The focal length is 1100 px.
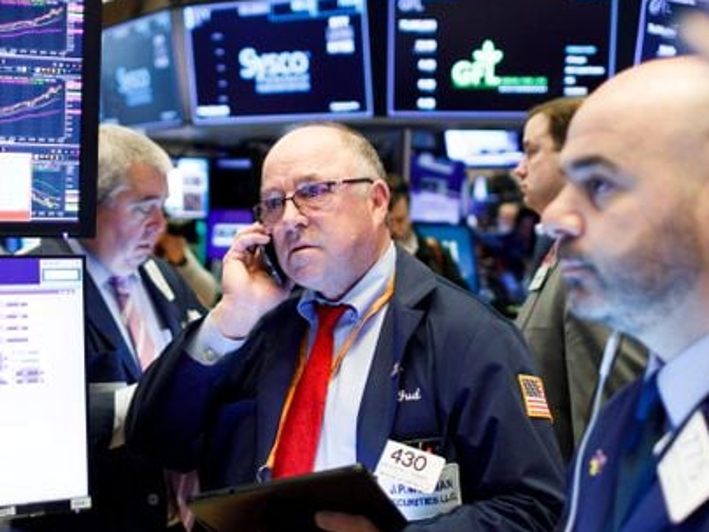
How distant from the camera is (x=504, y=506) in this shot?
221 cm

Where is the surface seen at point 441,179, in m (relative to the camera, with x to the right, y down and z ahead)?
(0.49, -0.48, 6.19)

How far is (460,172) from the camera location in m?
6.21

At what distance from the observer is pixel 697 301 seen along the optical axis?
1.49 meters

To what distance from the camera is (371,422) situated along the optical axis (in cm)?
232

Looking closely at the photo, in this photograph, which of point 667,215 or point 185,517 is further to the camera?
point 185,517

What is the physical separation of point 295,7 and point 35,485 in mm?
3790

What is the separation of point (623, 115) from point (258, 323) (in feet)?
4.31

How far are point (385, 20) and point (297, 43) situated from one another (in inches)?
18.6

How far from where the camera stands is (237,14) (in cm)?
557

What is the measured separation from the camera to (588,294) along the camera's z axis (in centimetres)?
159

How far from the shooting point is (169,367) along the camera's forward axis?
8.26ft

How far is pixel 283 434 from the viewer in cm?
244

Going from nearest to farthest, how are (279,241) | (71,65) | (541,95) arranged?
(71,65) → (279,241) → (541,95)

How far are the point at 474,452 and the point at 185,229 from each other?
4.34 meters

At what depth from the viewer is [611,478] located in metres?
1.61

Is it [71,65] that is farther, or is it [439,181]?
[439,181]

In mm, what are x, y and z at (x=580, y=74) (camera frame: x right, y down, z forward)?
(1071, -909, 5263)

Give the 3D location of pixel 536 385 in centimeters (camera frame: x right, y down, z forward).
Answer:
(39, 26, 237)

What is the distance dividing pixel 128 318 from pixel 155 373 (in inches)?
25.9

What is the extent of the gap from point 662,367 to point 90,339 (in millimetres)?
1628

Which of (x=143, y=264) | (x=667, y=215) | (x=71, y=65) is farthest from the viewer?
(x=143, y=264)

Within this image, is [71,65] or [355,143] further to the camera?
[355,143]
